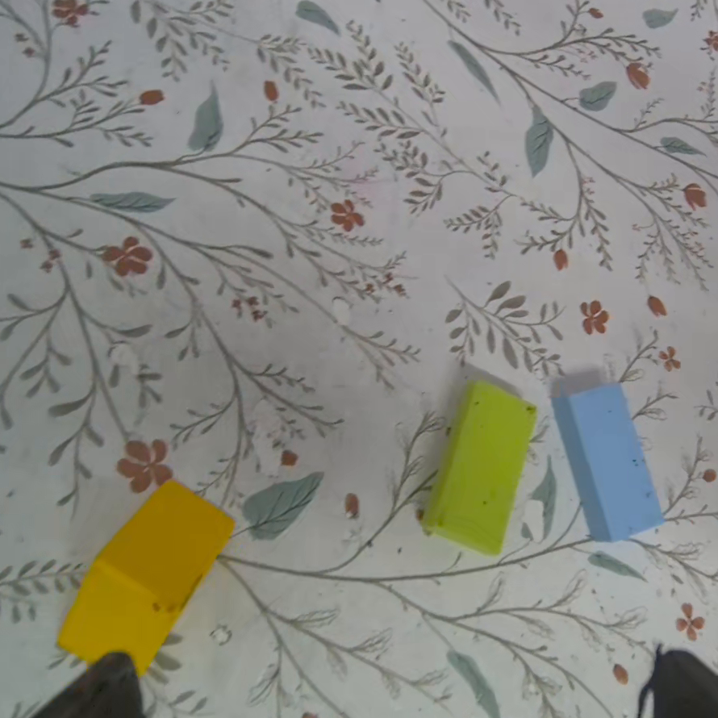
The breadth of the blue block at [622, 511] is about 0.03 m.
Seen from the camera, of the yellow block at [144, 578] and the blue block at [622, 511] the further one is the blue block.
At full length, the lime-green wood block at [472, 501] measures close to 0.06 m.
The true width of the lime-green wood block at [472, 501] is 0.03 m.
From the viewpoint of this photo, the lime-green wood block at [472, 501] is 0.21 m away.
